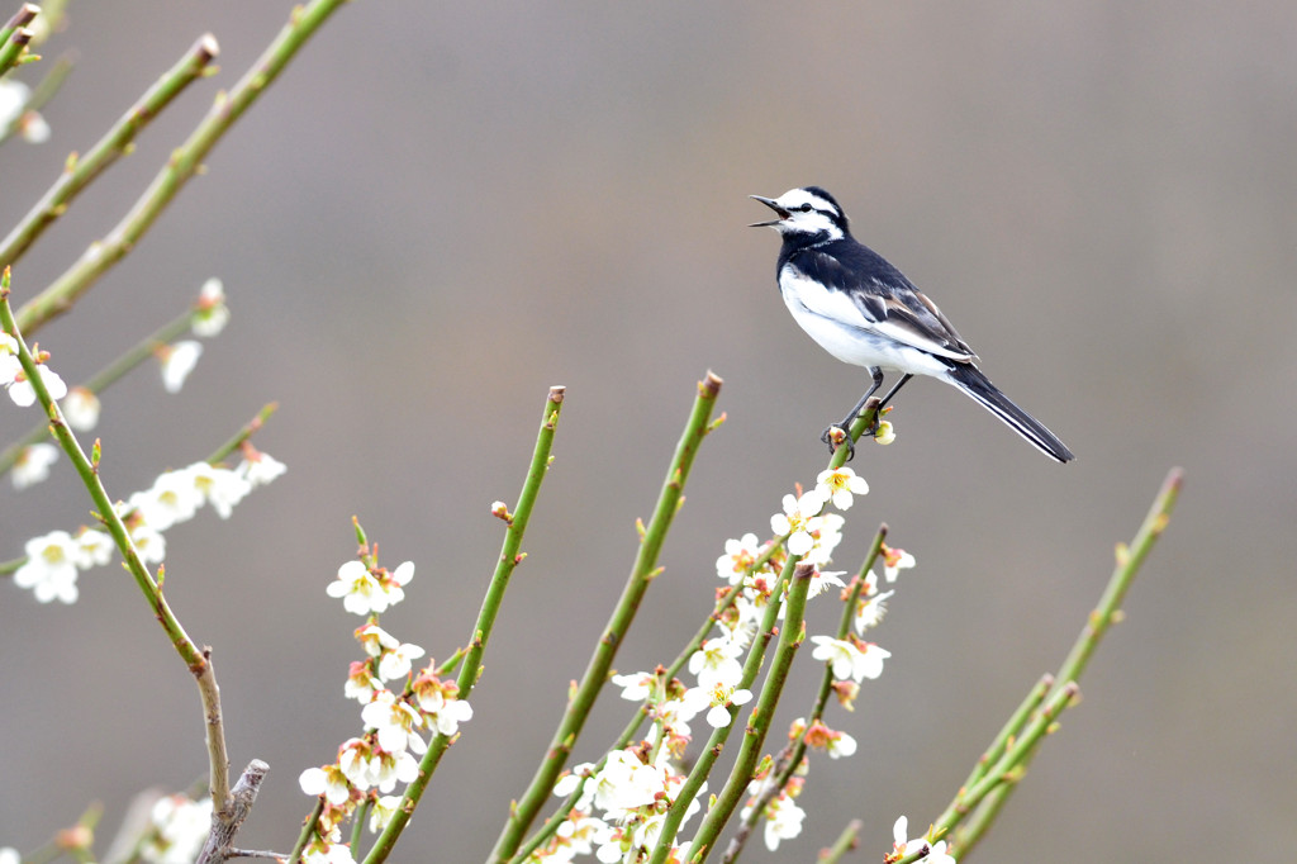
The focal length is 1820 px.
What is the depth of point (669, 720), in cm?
50.5
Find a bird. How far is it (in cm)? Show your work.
Pixel: (877, 316)
Endpoints: (750, 196), (1069, 461)
Size in the image = √((1069 - 750)² + (461 - 196)²) = 415 px
Physical size ≈ 17.8 cm
Depth = focal length × physical size / size in the image = 1820 × 17.8 / 415 = 78.1 cm
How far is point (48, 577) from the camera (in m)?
0.507
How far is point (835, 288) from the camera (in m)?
0.796
